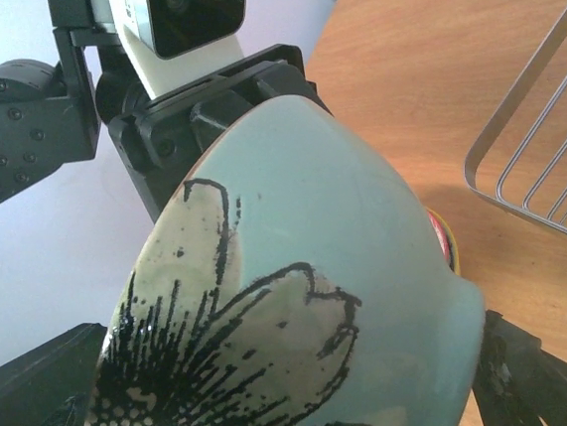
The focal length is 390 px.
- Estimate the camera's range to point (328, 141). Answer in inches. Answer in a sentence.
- Point (328, 141) appears at a camera distance of 3.4 in.
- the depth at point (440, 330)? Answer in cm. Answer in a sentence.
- Point (440, 330) sits 8.2 cm from the camera.
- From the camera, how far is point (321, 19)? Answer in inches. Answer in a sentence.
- From the viewpoint of this photo, point (321, 19) is 30.6 in away.
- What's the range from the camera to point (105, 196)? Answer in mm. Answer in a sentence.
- The distance from the camera to point (105, 196) is 633 mm.
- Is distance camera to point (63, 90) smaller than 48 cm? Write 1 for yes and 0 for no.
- 1
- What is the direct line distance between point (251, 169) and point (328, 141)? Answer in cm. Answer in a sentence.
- Between point (251, 169) and point (328, 141), the distance is 2.0 cm.
